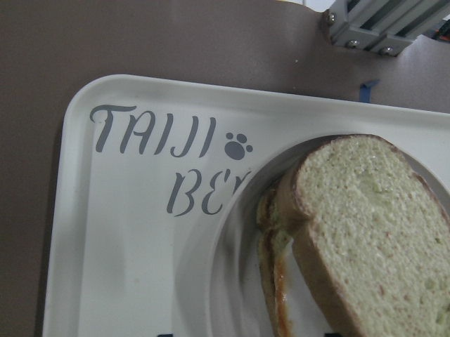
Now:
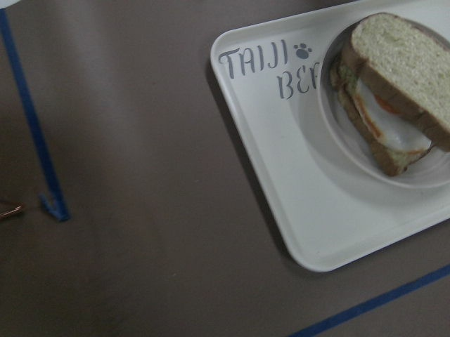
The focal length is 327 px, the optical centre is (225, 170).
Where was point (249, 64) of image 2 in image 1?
[139, 138]
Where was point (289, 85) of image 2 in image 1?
[190, 193]
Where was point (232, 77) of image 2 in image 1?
[99, 149]
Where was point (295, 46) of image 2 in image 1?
[229, 135]
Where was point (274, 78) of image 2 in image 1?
[170, 175]
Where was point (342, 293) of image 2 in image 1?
out of view
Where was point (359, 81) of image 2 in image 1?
[290, 243]
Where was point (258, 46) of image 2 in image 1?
[168, 115]
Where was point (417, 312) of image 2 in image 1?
out of view
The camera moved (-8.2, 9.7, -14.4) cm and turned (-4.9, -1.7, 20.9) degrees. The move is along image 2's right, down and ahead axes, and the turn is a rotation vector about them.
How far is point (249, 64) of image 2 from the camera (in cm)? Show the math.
Match in image 1: (139, 138)
Lens distortion: small
With the camera's turn undone = (139, 138) rotated by (4.9, 1.7, -20.9) degrees = (138, 142)
Parallax in x = 138 - 249 = -111 px
Pixels from centre = 138 - 225 = -87 px
Depth = (focal length * move right - pixels from centre * move ahead) / parallax = (327 * (-8.2) - (-87) * (-14.4)) / (-111) = (-2681.4 - 1252.8) / (-111) = -3934.2 / (-111) = 35.4 cm
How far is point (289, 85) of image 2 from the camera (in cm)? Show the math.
Match in image 1: (190, 193)
Lens distortion: small
With the camera's turn undone = (190, 193) rotated by (4.9, 1.7, -20.9) degrees = (205, 175)
Parallax in y = 175 - 85 = 90 px
Pixels from centre = 175 - 170 = 5 px
Depth = (focal length * move down - pixels from centre * move ahead) / parallax = (327 * 9.7 - 5 * (-14.4)) / 90 = (3171.9 - (-72)) / 90 = 3243.9 / 90 = 36.0 cm
